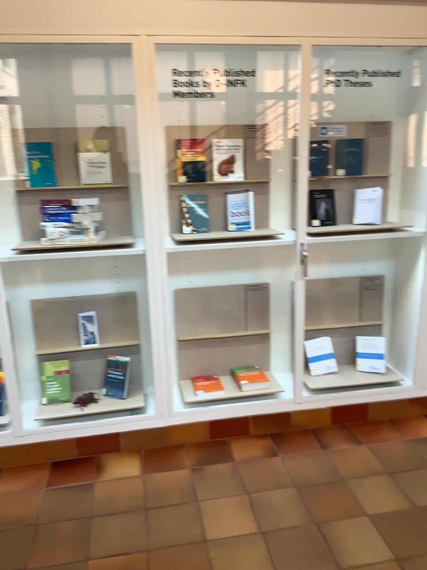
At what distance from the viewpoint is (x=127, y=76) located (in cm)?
258

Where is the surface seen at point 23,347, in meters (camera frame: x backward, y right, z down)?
(-2.85, -1.13, 0.37)

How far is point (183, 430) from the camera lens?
9.13 ft

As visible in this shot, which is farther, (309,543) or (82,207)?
(82,207)

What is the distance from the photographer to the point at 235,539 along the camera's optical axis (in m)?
2.08

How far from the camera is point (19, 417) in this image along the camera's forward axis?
2.66 meters

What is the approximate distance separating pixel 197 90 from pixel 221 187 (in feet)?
1.82

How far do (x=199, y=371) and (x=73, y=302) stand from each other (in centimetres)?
90

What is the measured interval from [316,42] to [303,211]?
33.2 inches

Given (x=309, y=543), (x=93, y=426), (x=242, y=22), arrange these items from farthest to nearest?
(x=93, y=426) → (x=242, y=22) → (x=309, y=543)

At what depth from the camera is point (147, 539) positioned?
6.85 feet

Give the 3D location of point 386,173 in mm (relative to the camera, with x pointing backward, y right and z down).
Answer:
(-2987, 1080, -695)

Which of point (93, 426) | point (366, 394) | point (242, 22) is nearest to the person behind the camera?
point (242, 22)

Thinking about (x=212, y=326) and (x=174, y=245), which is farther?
(x=212, y=326)

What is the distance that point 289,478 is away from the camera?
2454 mm

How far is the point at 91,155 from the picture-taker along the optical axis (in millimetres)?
2602

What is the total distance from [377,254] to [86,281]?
1870 mm

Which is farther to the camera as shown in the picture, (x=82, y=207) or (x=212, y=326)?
(x=212, y=326)

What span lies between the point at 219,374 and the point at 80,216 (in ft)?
4.33

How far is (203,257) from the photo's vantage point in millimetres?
2939

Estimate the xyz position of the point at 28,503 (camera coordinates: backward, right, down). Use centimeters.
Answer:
(-231, -89, 104)

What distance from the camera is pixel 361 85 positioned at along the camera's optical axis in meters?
2.83

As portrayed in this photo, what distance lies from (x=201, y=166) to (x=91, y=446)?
5.55 feet
